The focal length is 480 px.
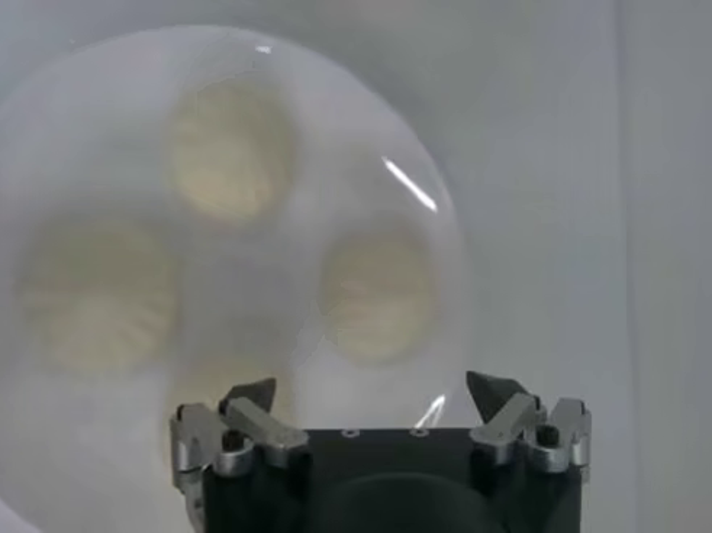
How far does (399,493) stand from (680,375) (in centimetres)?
44.2

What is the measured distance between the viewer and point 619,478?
0.419m

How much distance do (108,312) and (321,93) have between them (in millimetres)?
187

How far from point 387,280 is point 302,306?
0.064 m

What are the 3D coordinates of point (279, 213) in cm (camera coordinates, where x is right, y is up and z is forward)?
(-5.0, 3.4, 30.9)

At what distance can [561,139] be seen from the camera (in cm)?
41.9

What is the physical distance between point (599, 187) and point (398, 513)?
398 mm

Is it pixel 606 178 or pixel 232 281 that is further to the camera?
pixel 606 178

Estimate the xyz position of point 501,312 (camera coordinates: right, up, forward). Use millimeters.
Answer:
(115, -36, 379)

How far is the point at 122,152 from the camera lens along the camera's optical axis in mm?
271

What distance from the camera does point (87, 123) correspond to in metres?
0.259

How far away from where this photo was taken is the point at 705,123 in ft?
1.625

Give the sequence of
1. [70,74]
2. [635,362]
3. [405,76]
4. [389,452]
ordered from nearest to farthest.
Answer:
[389,452] → [70,74] → [405,76] → [635,362]

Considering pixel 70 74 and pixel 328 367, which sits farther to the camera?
pixel 328 367

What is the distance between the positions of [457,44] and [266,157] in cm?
19.1

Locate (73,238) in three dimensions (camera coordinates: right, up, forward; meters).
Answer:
(-0.156, 0.016, 0.260)

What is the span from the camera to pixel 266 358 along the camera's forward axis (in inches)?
11.81

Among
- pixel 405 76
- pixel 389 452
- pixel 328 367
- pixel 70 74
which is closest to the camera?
pixel 389 452

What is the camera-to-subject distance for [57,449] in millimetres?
251

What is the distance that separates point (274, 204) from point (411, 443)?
0.194 meters

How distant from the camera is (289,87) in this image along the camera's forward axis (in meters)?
0.303

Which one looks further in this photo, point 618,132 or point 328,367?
point 618,132

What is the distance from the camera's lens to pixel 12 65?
0.853ft
